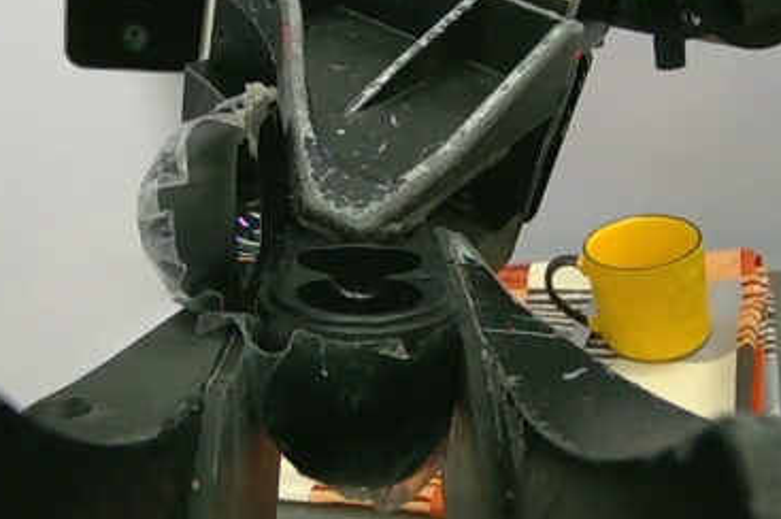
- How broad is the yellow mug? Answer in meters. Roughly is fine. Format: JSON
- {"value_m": 0.08}
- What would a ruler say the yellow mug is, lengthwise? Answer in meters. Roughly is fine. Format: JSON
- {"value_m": 0.12}
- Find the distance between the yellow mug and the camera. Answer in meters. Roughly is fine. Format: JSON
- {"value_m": 0.66}
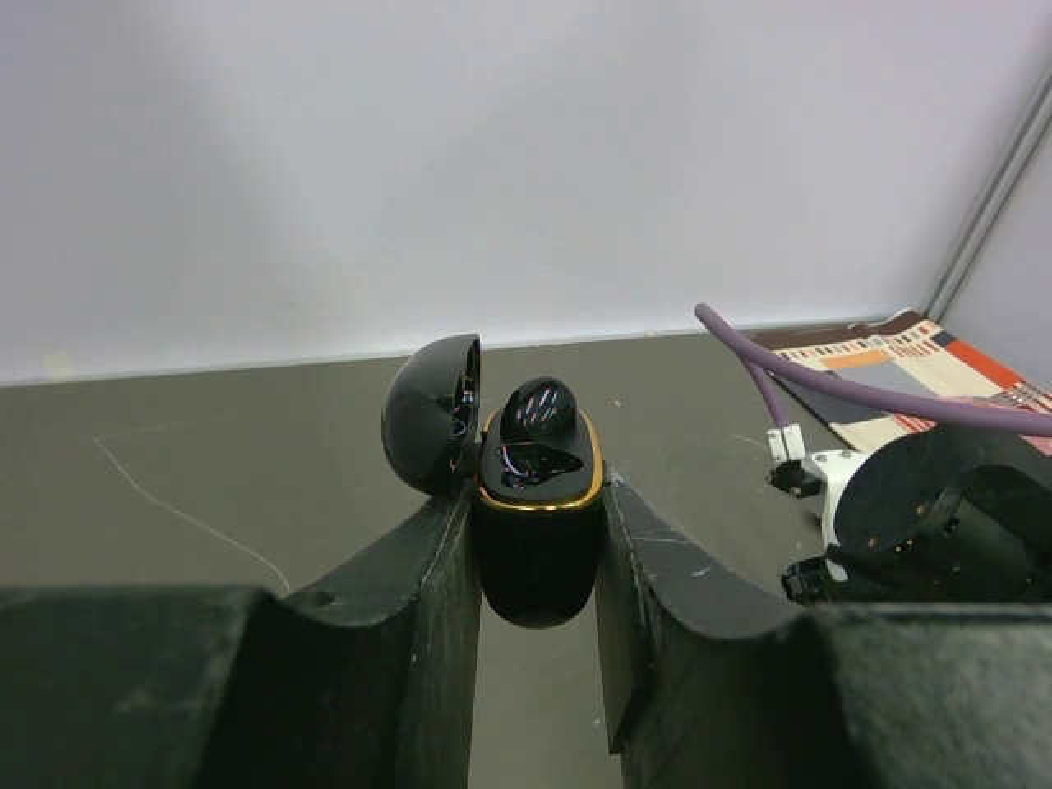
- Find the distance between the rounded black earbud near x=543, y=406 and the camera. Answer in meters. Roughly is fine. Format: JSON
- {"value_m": 0.13}
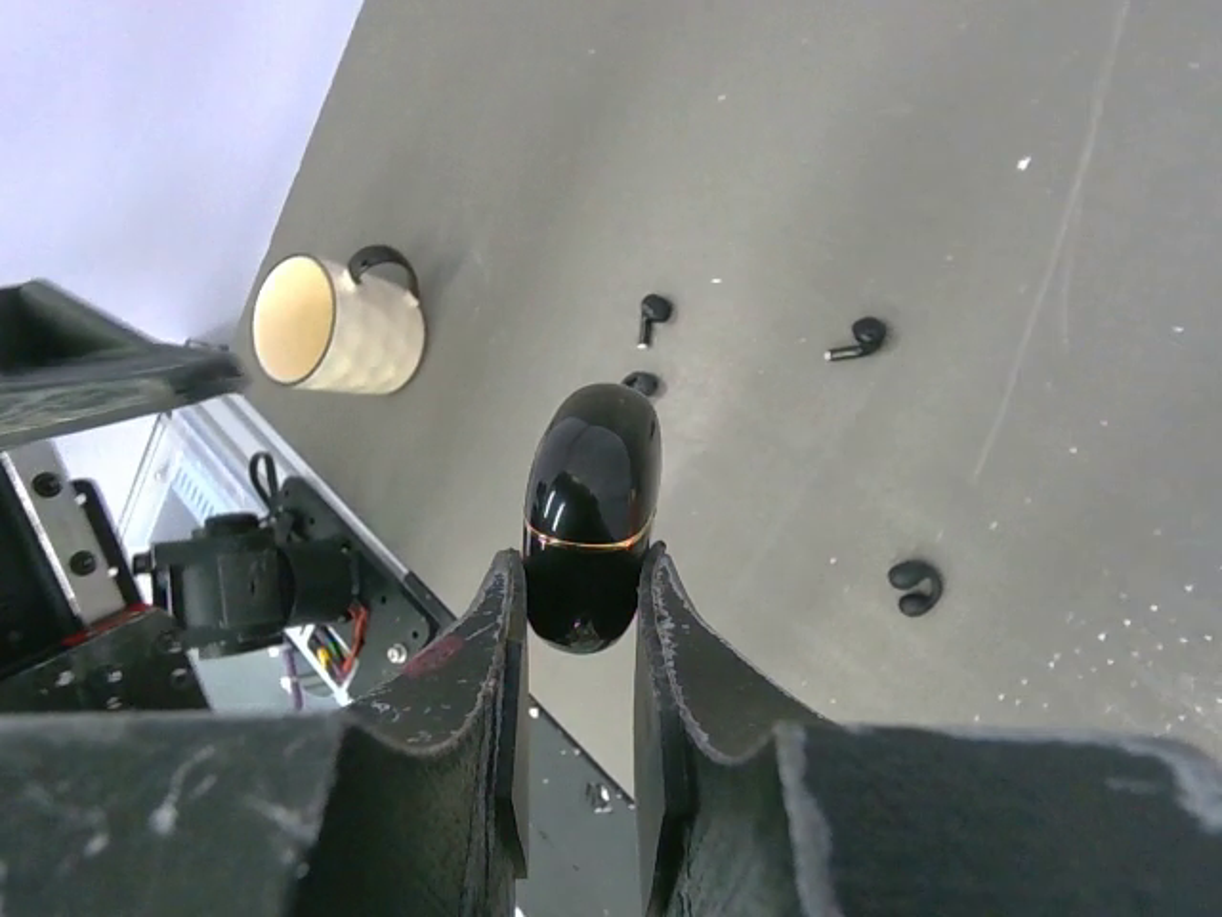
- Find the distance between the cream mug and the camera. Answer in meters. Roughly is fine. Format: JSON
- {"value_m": 0.47}
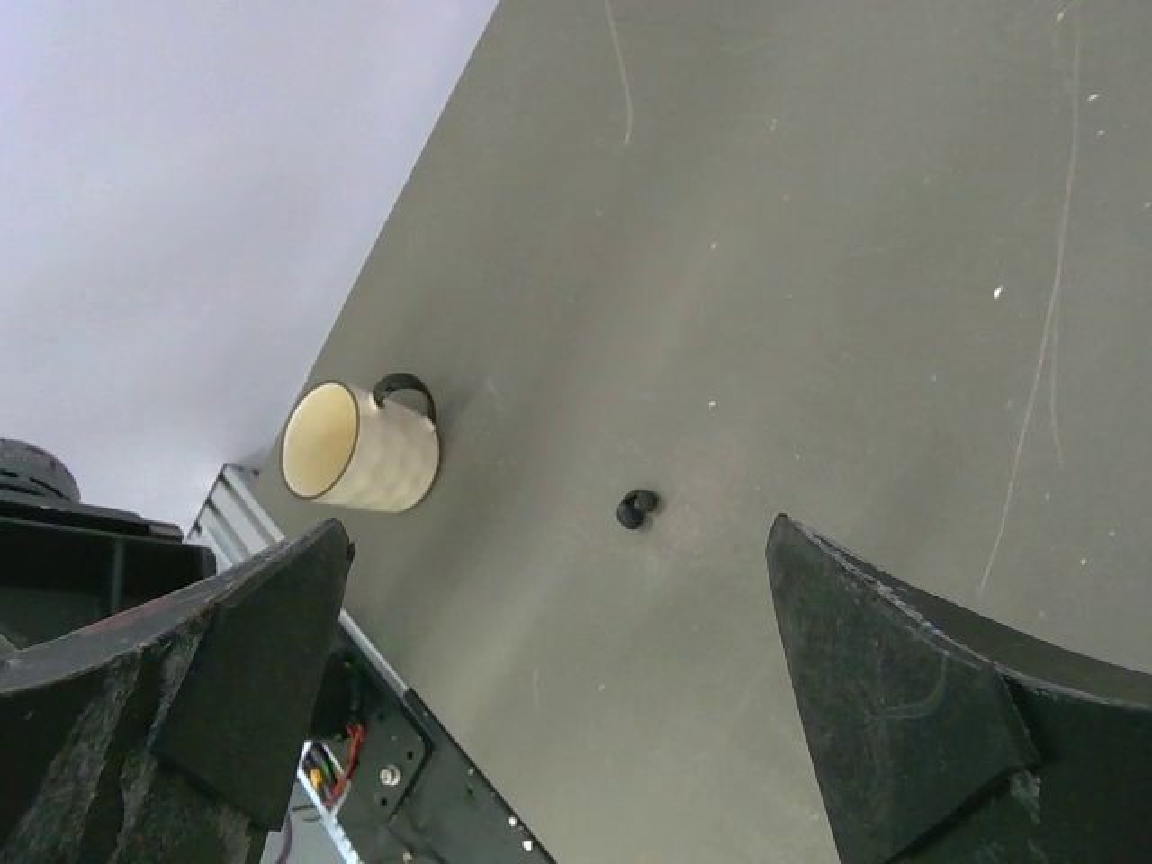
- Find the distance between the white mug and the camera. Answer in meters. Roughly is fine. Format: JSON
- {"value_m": 0.49}
